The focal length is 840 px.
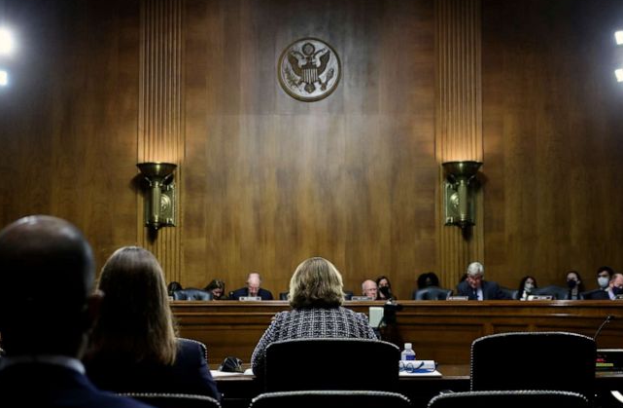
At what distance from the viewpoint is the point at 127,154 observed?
36.9 ft

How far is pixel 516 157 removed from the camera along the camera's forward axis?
11202 millimetres

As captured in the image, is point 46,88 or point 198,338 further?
point 46,88

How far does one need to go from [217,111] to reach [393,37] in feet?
8.39

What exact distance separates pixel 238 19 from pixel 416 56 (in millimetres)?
2436

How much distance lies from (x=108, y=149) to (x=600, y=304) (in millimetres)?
6716

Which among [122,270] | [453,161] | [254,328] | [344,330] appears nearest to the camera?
[122,270]

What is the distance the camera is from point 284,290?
10968mm

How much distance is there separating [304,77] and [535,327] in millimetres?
5072

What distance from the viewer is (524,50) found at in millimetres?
11341

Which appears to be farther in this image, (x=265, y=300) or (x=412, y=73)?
(x=412, y=73)

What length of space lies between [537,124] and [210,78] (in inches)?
174

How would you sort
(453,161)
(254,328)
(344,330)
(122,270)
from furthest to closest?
(453,161)
(254,328)
(344,330)
(122,270)

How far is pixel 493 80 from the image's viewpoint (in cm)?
1131

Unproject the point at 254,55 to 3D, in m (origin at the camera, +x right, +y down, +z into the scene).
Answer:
(-0.77, -1.99, 11.34)

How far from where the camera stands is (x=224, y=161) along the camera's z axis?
11245 millimetres

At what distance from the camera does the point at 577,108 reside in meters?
11.3

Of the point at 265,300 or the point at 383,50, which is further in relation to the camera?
the point at 383,50

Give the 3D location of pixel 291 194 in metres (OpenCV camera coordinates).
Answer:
(-0.27, -0.13, 11.20)

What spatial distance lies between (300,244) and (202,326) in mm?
3400

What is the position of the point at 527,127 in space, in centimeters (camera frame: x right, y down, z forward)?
(287, -102, 1123)

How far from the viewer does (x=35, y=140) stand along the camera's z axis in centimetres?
1126

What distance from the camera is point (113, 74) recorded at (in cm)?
1134
